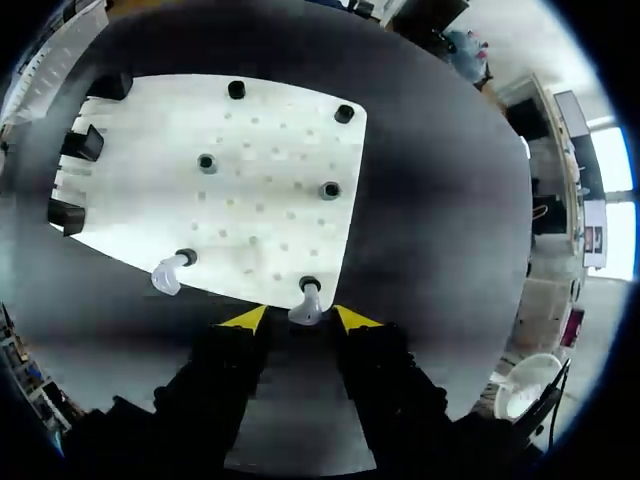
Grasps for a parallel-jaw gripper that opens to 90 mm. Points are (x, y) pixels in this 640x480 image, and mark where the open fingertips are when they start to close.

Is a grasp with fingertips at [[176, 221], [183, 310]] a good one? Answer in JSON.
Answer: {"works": true}

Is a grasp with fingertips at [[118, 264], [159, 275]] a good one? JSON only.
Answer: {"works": false, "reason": "misses"}

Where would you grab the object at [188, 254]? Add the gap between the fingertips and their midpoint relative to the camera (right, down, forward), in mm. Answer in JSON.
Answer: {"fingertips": [[155, 259], [208, 273]], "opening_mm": 39, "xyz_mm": [-79, 21, 113]}

